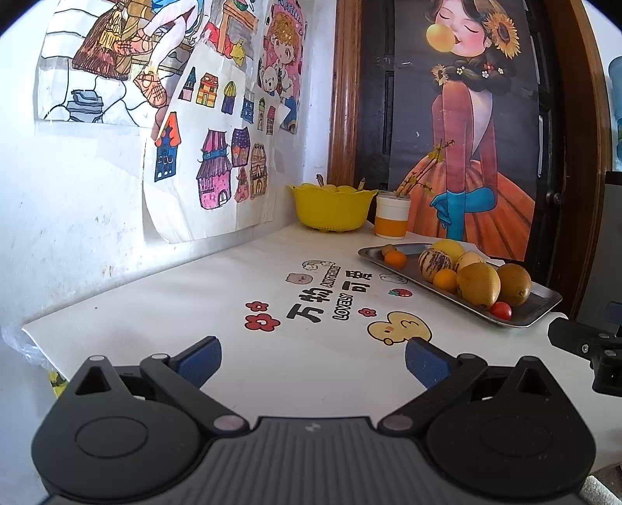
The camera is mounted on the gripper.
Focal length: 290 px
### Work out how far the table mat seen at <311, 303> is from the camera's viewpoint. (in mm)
The depth is 290 mm.

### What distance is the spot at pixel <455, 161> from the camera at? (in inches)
It's 34.1 in away.

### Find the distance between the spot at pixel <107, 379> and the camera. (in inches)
The camera is 2.6 in from the spot at pixel <107, 379>.

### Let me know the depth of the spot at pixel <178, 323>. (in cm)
Its depth is about 20.5 cm.

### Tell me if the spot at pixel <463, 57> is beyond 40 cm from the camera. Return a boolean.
True

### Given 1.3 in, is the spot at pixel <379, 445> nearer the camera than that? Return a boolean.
False

